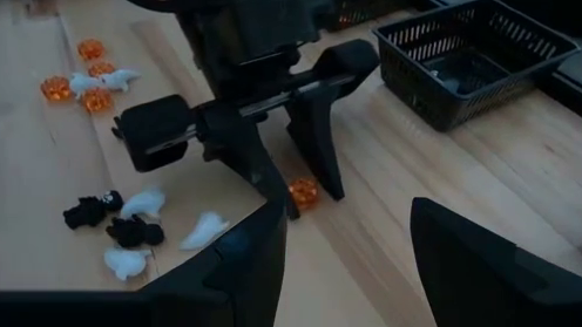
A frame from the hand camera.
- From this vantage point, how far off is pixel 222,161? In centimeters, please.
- 26.9 cm.
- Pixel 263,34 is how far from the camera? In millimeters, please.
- 209 mm.
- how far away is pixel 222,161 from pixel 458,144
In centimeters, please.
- 19.3 cm.
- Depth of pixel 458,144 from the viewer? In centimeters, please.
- 31.3 cm.
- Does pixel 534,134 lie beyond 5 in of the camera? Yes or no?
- Yes.
